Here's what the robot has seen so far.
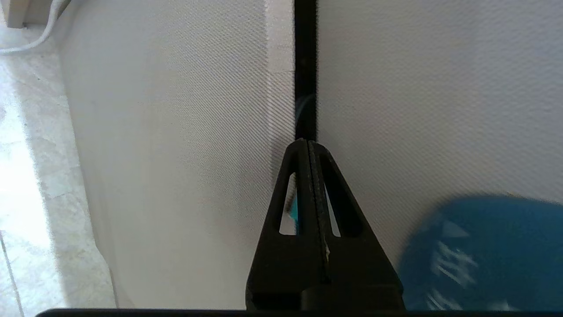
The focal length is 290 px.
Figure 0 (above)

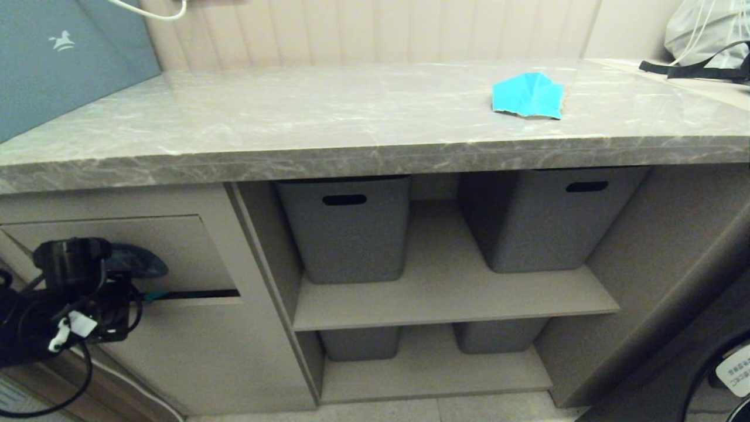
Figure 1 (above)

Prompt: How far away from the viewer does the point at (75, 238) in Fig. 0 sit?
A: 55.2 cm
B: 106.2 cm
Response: A: 55.2 cm

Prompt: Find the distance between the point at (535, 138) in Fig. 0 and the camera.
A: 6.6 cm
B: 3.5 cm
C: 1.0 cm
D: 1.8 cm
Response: A: 6.6 cm

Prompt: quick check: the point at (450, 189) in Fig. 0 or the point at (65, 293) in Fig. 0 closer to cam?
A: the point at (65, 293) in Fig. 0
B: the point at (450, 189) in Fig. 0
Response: B: the point at (450, 189) in Fig. 0

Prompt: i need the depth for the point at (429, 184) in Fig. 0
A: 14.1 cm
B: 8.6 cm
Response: B: 8.6 cm

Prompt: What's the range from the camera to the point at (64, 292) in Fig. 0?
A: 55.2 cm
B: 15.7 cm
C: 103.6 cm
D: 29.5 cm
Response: A: 55.2 cm

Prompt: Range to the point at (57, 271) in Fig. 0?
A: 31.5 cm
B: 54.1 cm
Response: B: 54.1 cm

